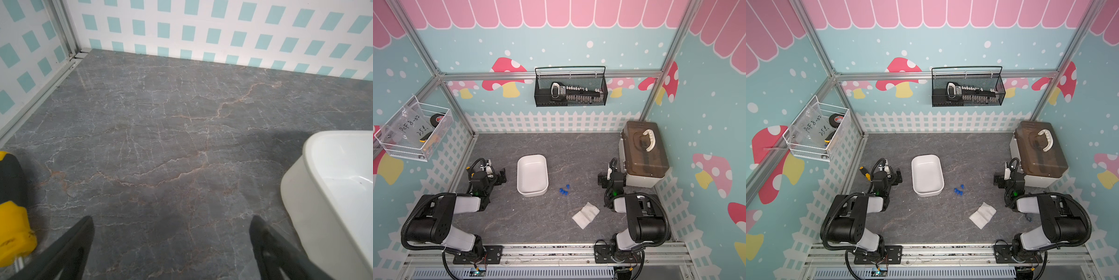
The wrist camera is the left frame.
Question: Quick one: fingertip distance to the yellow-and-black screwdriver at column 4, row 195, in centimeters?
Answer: 15.9 centimeters away.

